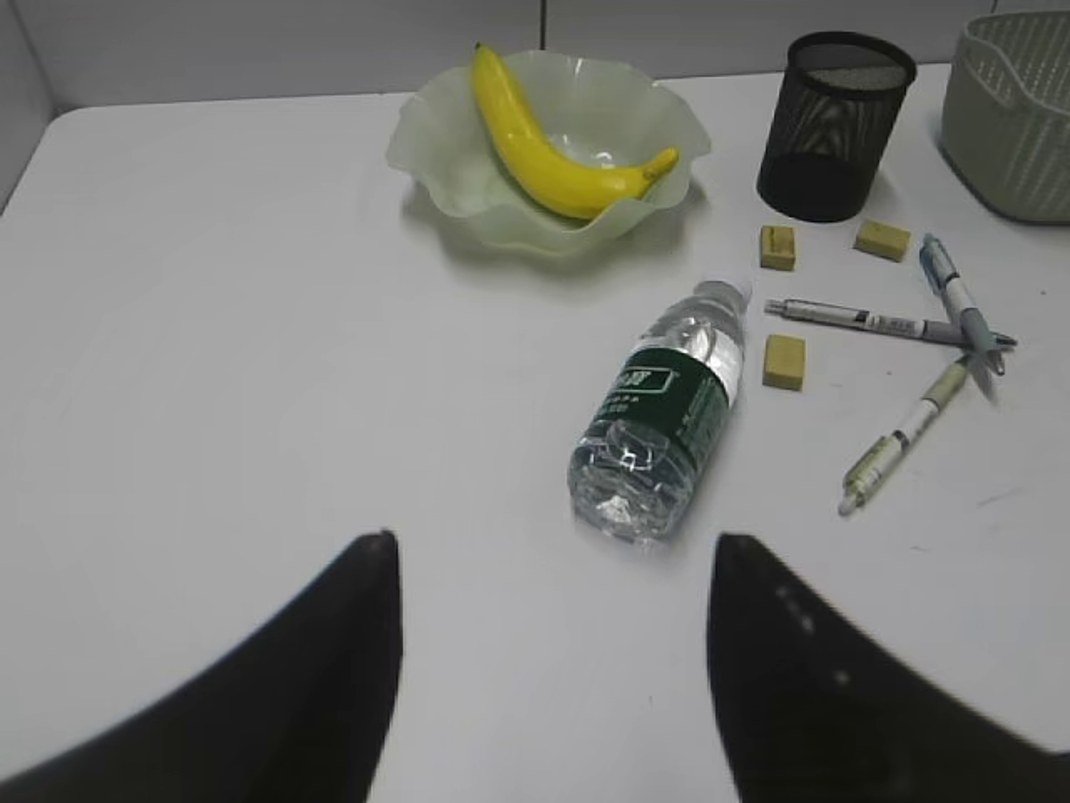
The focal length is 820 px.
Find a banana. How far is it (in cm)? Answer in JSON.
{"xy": [570, 188], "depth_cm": 55.1}
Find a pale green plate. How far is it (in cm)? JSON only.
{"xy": [604, 112], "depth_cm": 62.3}
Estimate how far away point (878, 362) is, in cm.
48.8
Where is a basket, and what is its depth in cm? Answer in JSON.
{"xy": [1008, 84], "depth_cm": 54.5}
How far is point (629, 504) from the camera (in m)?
0.384
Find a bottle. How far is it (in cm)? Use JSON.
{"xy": [637, 464], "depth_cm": 37.3}
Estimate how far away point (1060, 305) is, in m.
0.525
